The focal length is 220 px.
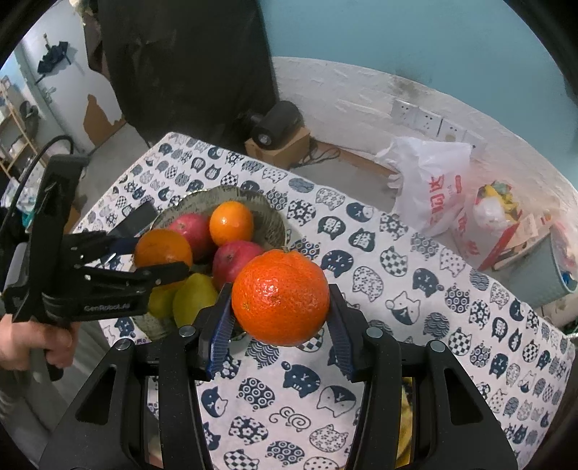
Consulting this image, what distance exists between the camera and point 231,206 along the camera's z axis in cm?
28.0

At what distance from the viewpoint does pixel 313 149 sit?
3.080 feet

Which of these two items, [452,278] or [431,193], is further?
[431,193]

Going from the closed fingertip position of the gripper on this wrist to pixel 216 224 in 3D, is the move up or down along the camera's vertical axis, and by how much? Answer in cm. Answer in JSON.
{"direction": "up", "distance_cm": 4.8}

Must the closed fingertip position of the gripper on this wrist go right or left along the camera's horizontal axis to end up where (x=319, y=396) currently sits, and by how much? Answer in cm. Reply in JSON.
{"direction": "right", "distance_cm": 4.2}

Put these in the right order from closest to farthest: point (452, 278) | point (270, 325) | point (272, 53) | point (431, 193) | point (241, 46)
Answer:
point (270, 325) → point (452, 278) → point (431, 193) → point (241, 46) → point (272, 53)

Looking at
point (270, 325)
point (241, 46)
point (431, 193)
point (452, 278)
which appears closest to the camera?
point (270, 325)

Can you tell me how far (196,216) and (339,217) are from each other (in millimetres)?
198

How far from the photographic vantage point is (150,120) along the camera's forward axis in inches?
24.48

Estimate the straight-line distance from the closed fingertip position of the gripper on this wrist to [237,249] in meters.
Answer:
0.119

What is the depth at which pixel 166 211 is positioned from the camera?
33.0cm

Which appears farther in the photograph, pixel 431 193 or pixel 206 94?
pixel 206 94

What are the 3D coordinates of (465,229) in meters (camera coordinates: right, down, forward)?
(0.551, -0.013, 0.491)

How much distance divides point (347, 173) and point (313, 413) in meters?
0.831

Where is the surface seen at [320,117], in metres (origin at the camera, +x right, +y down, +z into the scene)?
(0.168, -0.477, 0.812)

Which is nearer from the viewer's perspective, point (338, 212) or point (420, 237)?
point (420, 237)

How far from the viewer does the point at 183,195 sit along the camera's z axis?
40.6 cm

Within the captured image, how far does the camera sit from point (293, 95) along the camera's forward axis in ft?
2.623

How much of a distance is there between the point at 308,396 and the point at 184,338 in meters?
0.192

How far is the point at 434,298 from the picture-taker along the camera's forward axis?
22.1 cm

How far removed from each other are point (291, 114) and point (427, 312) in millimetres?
843

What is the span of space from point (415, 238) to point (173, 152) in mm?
538

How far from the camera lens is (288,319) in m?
0.086

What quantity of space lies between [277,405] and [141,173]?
555 millimetres

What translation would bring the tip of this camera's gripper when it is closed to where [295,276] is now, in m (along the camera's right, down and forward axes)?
(0.006, -0.019, -0.037)

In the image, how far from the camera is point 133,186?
1.472ft

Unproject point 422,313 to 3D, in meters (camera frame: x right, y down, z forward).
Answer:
(0.174, 0.096, 0.218)
